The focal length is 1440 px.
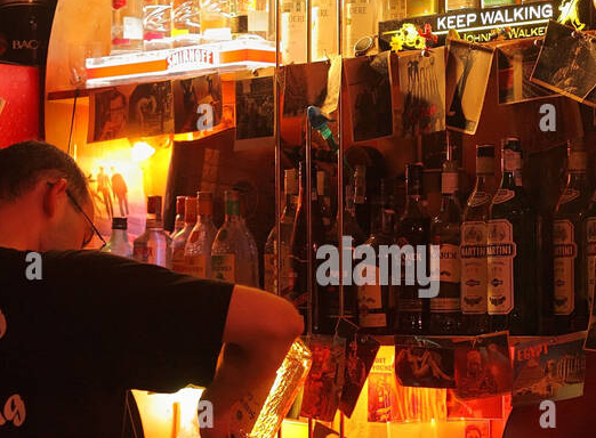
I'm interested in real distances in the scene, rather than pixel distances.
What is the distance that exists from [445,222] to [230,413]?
73cm

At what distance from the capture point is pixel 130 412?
9.31ft

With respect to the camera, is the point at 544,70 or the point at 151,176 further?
the point at 151,176

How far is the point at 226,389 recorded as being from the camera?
2572 millimetres

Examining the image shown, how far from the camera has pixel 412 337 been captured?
315cm

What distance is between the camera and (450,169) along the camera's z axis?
10.5 feet

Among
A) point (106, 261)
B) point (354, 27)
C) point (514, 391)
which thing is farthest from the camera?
point (354, 27)

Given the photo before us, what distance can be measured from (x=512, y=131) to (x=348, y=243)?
49cm

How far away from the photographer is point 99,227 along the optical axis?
13.2ft

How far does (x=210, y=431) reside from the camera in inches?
110

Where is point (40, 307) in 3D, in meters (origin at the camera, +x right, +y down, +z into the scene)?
(-0.44, 0.15, 2.48)

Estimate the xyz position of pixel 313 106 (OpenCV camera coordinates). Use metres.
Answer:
(0.04, -0.26, 3.34)

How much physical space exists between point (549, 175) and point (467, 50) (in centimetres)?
35

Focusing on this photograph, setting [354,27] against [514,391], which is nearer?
[514,391]

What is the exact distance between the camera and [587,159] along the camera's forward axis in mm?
3079

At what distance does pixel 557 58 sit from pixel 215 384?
969 millimetres

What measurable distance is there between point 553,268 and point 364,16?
3.00 feet

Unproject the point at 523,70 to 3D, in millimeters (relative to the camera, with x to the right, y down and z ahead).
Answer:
(467, -308, 2982)

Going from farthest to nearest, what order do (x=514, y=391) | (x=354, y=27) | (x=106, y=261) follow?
1. (x=354, y=27)
2. (x=514, y=391)
3. (x=106, y=261)

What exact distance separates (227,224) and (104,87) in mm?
531

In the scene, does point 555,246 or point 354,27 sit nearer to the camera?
point 555,246

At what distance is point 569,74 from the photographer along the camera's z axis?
287 centimetres

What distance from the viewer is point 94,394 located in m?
2.50
